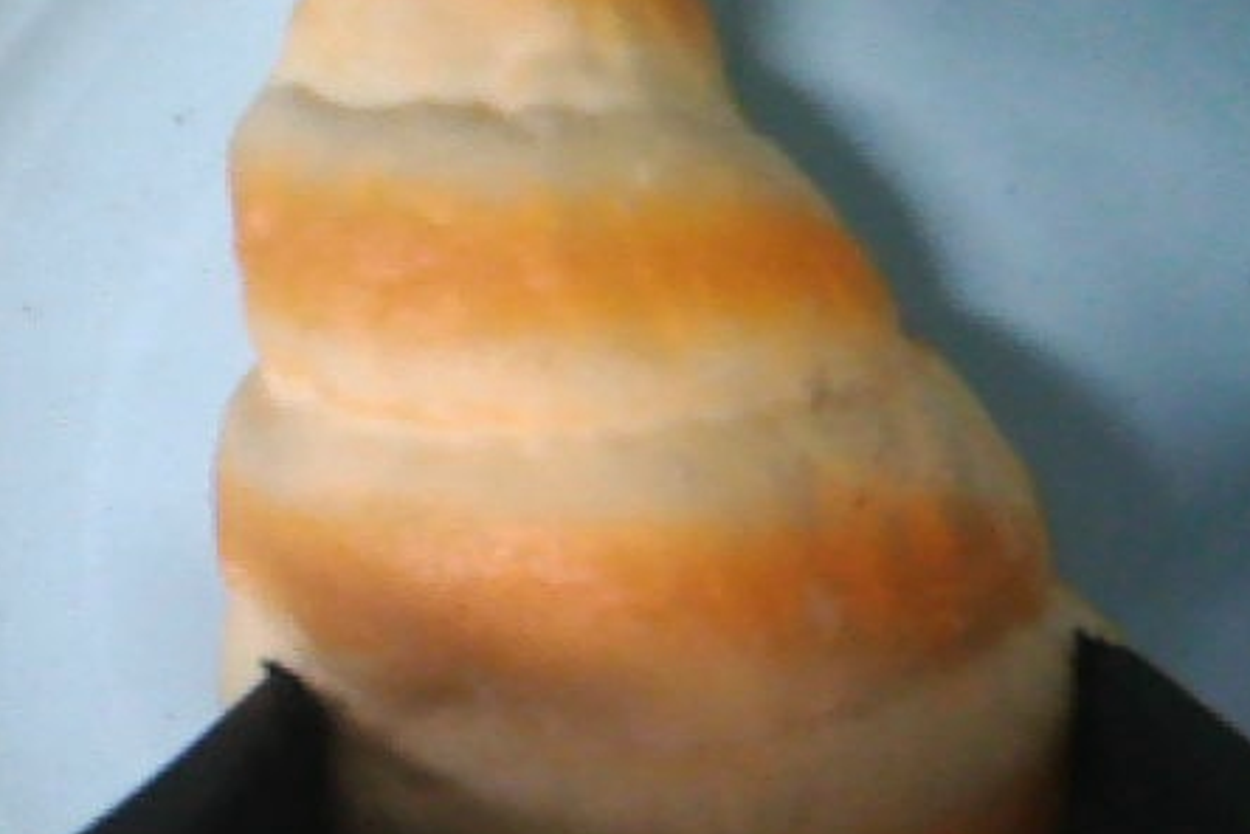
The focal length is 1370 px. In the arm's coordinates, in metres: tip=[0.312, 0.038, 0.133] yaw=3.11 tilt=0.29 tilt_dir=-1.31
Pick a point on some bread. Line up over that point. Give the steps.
Bread: pixel (646, 533)
Spot straight below the gripper: (717, 764)
Offset right in the image: about -0.003 m
Offset up in the image: about 0.023 m
Image right, in the arm's axes = (cos(yaw), sin(yaw)) = (cos(3.11), sin(3.11)) = (-1.000, 0.032)
Image up, in the arm's axes = (-sin(yaw), cos(yaw)) = (-0.032, -1.000)
Move = offset right * image right + offset up * image up = -0.003 * (-1.000, 0.032) + 0.023 * (-0.032, -1.000) = (0.002, -0.023) m
Goal = tip + move = (0.312, 0.038) + (0.002, -0.023) = (0.314, 0.015) m
Distance to move = sqrt(0.002^2 + (-0.023)^2) = 0.023 m
Lined up to begin with (within 0.02 m)? 0.023 >= 0.02, so no
